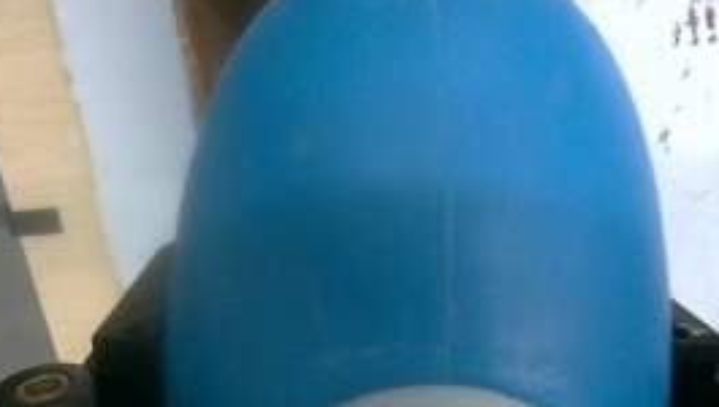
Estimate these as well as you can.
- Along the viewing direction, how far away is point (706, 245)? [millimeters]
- It's 452 millimeters away.
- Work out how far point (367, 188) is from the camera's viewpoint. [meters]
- Around 0.066 meters.
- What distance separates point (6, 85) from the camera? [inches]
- 16.2 inches, roughly.
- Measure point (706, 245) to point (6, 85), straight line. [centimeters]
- Around 52.8 centimeters, point to point.
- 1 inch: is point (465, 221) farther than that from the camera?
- yep
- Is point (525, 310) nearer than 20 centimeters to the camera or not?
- yep
